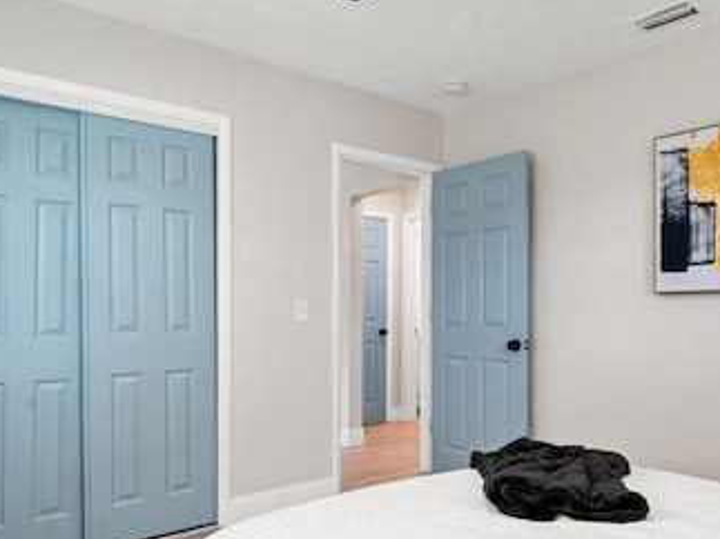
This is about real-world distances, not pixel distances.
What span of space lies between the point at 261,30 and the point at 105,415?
1.93m

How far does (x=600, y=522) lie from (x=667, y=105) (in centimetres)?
244

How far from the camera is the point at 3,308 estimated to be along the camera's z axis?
9.30 ft

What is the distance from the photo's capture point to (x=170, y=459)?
3.25m

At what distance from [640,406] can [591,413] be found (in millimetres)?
281

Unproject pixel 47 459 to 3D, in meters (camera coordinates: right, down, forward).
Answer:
(-1.35, 0.83, 2.91)

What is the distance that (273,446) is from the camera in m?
3.59

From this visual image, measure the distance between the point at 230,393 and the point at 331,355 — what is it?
0.66 meters

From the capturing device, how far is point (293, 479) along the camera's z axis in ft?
12.0

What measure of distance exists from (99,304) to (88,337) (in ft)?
0.52

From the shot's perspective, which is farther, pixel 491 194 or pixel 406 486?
pixel 491 194

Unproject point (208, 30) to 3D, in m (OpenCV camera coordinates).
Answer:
(-0.71, -1.12, 3.26)

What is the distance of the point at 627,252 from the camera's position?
3.43m

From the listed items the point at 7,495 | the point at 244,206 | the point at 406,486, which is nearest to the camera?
the point at 406,486

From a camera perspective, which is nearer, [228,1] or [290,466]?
[228,1]

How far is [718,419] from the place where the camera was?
3.00 meters

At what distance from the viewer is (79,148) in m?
3.08

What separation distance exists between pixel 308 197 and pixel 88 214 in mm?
1195

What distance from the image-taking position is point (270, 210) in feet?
11.9

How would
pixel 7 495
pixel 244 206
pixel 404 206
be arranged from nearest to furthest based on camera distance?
pixel 7 495, pixel 244 206, pixel 404 206

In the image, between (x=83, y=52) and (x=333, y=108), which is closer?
(x=83, y=52)

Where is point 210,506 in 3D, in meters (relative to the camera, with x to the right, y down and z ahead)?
(-0.75, 1.21, 3.36)

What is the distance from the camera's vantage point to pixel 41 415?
2905 mm
